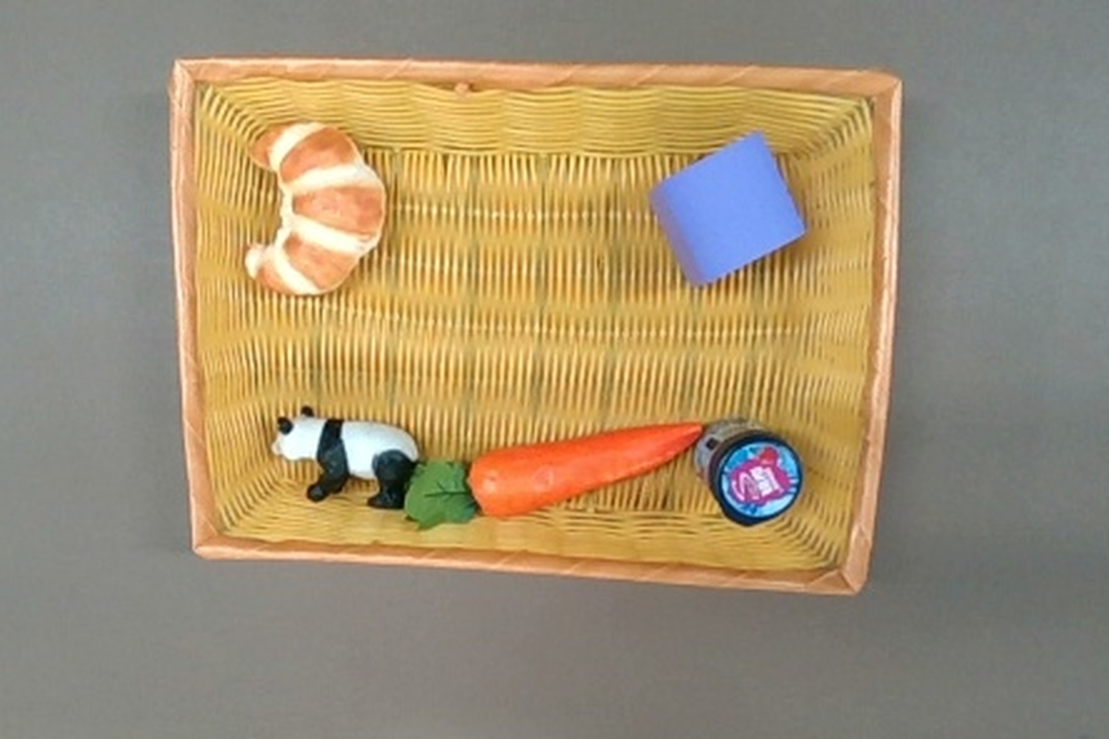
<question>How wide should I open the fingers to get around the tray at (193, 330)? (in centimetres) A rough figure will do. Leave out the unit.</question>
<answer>28</answer>
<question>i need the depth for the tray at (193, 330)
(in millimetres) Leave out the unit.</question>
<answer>569</answer>
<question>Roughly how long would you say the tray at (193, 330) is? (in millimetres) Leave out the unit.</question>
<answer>402</answer>
